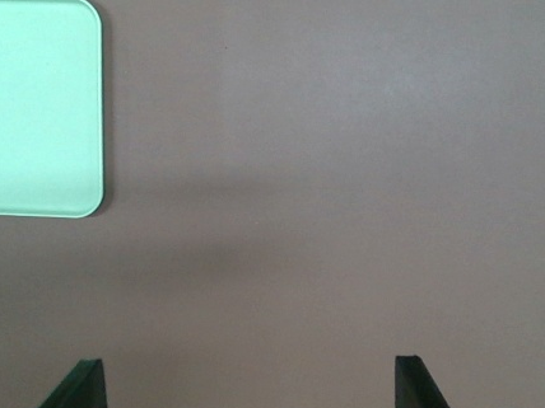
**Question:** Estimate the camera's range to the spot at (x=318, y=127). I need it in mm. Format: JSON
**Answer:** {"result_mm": 594}

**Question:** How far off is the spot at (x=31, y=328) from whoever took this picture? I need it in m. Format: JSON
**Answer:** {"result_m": 0.654}

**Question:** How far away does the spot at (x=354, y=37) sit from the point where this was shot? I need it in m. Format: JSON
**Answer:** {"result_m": 0.573}

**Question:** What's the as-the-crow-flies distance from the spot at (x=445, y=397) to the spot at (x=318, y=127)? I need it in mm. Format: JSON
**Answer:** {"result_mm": 387}

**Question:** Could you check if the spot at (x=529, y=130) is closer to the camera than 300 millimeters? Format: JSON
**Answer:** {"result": false}

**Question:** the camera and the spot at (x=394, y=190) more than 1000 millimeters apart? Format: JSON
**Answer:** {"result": false}

